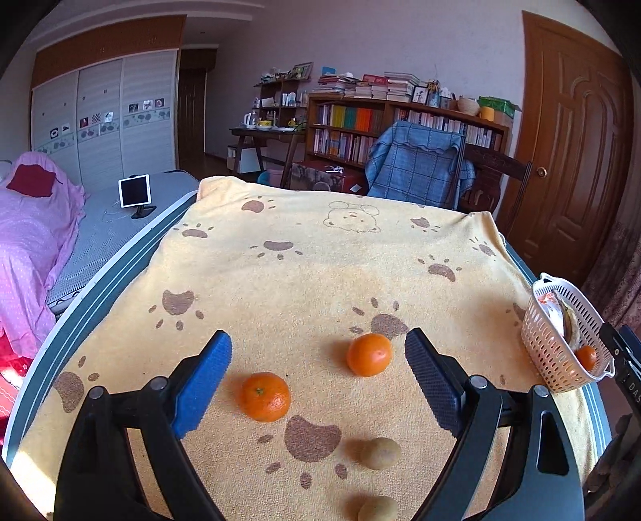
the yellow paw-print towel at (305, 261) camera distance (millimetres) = 314
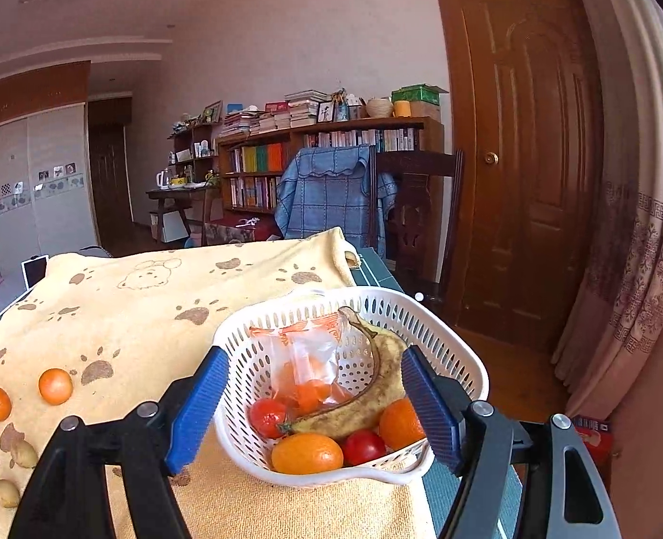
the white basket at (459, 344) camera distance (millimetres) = 186
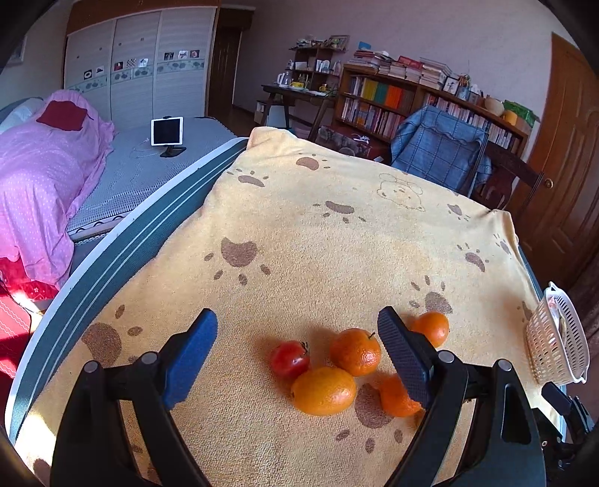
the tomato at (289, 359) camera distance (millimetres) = 149
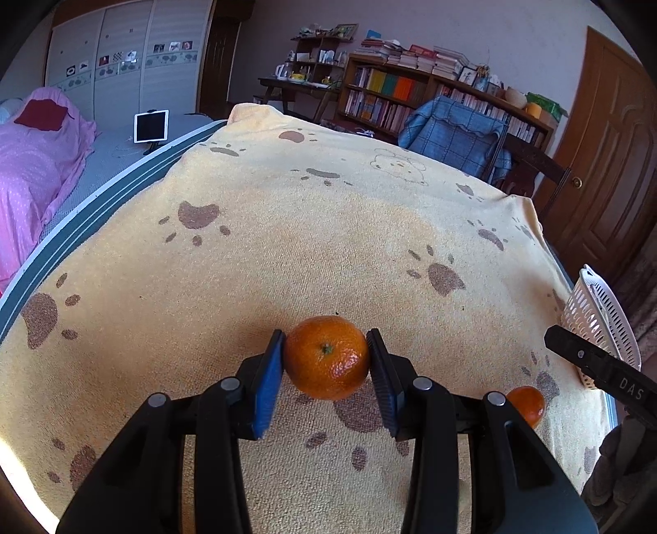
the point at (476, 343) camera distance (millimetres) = 175
